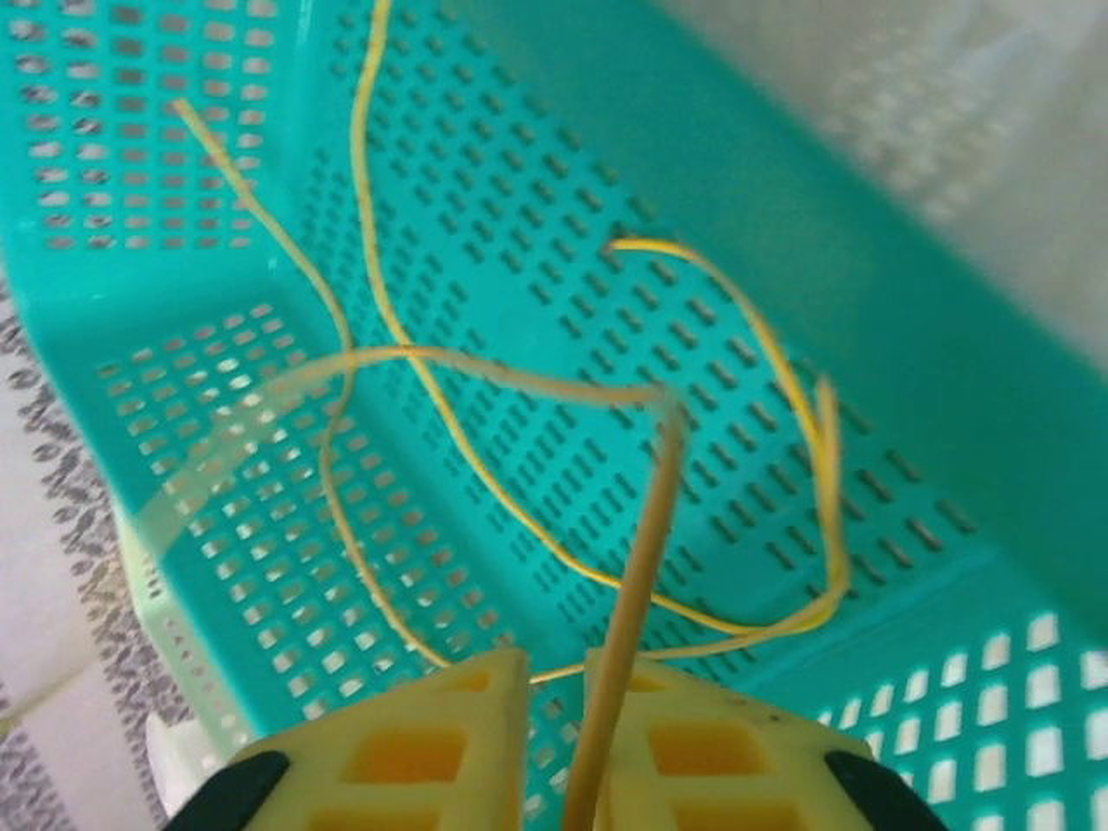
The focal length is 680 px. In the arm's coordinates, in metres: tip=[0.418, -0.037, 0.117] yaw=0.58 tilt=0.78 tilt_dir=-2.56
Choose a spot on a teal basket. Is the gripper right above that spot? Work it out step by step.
Teal basket: at (970, 521)
Spot straight below the gripper: (857, 439)
Error right in the picture: about 0.027 m
Error up in the picture: about -0.012 m
Picture right, in the arm's axes = (cos(yaw), sin(yaw)) = (cos(0.58), sin(0.58)) = (0.836, 0.548)
Picture up, in the arm's axes = (-sin(yaw), cos(yaw)) = (-0.548, 0.836)
Move = error right * picture right + error up * picture up = 0.027 * (0.836, 0.548) + (-0.012) * (-0.548, 0.836) = (0.029, 0.005) m
Target = tip + move = (0.418, -0.037) + (0.029, 0.005) = (0.447, -0.032) m
Distance to move = sqrt(0.029^2 + 0.005^2) = 0.029 m
Lined up (within 0.02 m)? 0.029 >= 0.02, so no
